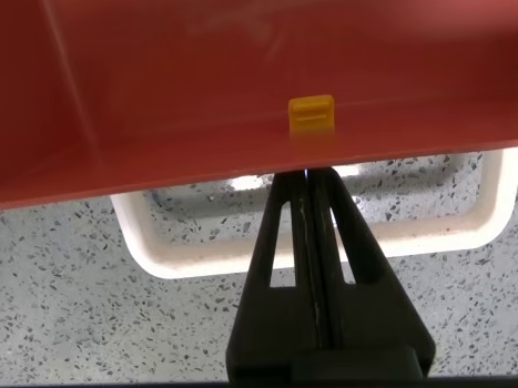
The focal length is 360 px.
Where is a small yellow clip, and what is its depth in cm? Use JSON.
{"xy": [310, 109], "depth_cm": 11.5}
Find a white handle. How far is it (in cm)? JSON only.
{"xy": [460, 232], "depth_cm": 13.8}
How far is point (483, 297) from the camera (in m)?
0.195
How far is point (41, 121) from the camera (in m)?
0.126
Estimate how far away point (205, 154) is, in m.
0.111
